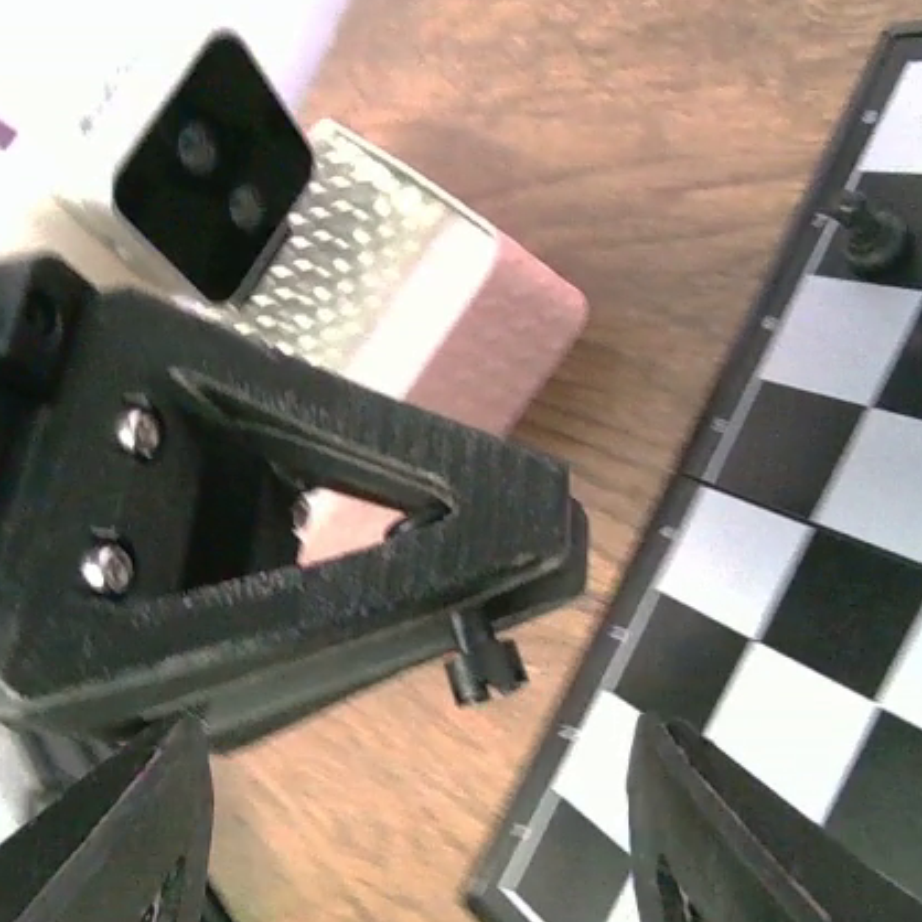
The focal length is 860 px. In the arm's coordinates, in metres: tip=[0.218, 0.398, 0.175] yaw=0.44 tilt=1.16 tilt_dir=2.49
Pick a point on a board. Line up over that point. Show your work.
Board: pixel (865, 594)
Spot straight below the gripper: (898, 856)
Gap right in the image ≈ 0.008 m, ignoring height (the point only appears left of the landing spot because of the viewpoint)
Gap up in the image ≈ 0.056 m
Image right, in the arm's axes = (cos(yaw), sin(yaw)) = (cos(0.44), sin(0.44)) = (0.905, 0.426)
Image up, in the arm's axes = (-sin(yaw), cos(yaw)) = (-0.426, 0.905)
Move = gap right * image right + gap up * image up = 0.008 * (0.905, 0.426) + 0.056 * (-0.426, 0.905) = (-0.017, 0.054) m
Goal = tip + move = (0.218, 0.398) + (-0.017, 0.054) = (0.201, 0.452) m
Distance to move = sqrt((-0.017)^2 + 0.054^2) = 0.057 m
Already lined up (within 0.02 m)? 0.057 >= 0.02, so no
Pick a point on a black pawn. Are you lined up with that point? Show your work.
Black pawn: pixel (876, 232)
Spot straight below the gripper: (898, 856)
Gap right in the image ≈ 0.035 m, ignoring height (the point only appears left of the landing spot because of the viewpoint)
Gap up in the image ≈ 0.146 m
Image right, in the arm's axes = (cos(yaw), sin(yaw)) = (cos(0.44), sin(0.44)) = (0.905, 0.426)
Image up, in the arm's axes = (-sin(yaw), cos(yaw)) = (-0.426, 0.905)
Move = gap right * image right + gap up * image up = 0.035 * (0.905, 0.426) + 0.146 * (-0.426, 0.905) = (-0.031, 0.147) m
Goal = tip + move = (0.218, 0.398) + (-0.031, 0.147) = (0.187, 0.545) m
Distance to move = sqrt((-0.031)^2 + 0.147^2) = 0.150 m
Lined up (within 0.02 m)? 0.150 >= 0.02, so no
